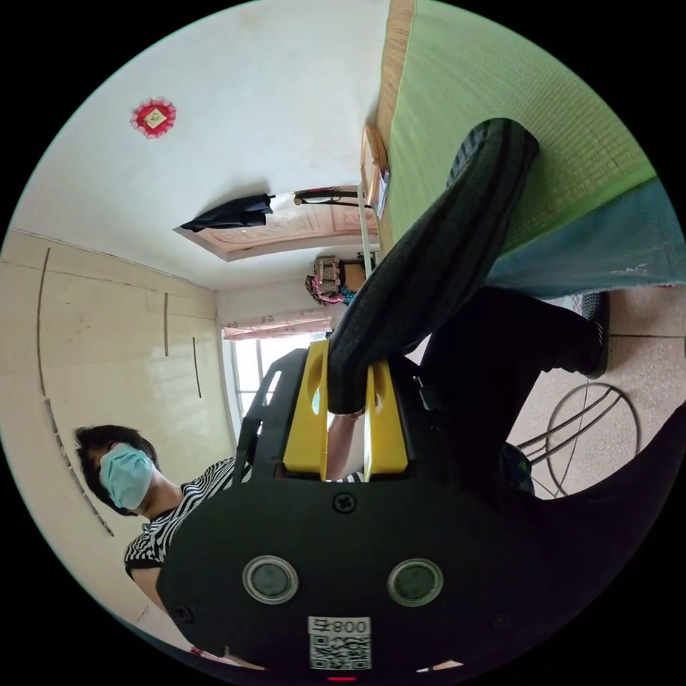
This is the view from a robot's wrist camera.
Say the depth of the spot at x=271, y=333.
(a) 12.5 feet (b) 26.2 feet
(a)
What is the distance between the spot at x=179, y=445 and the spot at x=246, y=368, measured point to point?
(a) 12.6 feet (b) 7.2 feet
(b)
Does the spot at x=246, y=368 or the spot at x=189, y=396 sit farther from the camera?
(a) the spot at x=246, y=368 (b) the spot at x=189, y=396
(a)
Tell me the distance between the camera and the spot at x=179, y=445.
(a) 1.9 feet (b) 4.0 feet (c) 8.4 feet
(c)
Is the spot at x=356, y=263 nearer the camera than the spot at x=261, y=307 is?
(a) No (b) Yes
(b)
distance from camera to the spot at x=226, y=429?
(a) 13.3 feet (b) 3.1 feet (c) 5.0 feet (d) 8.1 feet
(a)
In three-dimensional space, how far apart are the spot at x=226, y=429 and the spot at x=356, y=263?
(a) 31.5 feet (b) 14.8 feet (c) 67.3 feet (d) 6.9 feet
(b)
